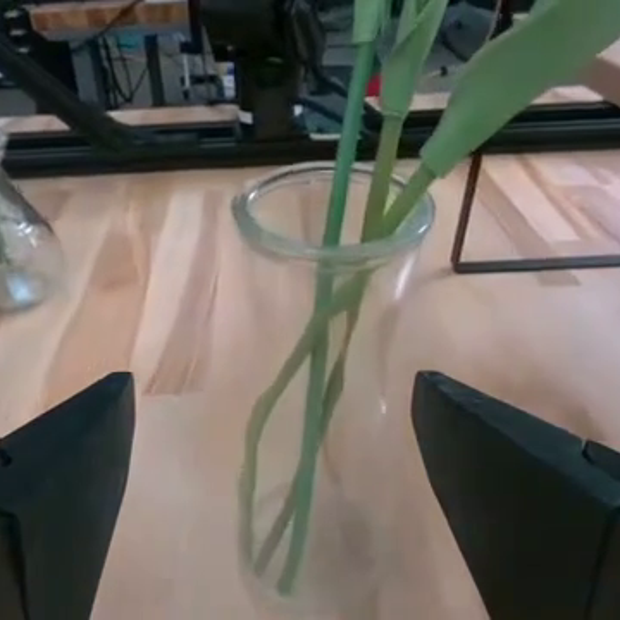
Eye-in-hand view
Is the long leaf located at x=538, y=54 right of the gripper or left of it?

Right

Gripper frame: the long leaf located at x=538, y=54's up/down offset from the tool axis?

Up by 64 millimetres

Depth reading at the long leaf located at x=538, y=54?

119 millimetres

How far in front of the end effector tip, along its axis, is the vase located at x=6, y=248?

221 millimetres

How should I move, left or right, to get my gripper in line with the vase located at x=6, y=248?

Left

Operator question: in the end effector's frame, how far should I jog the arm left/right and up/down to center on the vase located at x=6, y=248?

Left by 145 millimetres, down by 29 millimetres

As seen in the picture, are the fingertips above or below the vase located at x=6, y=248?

Below

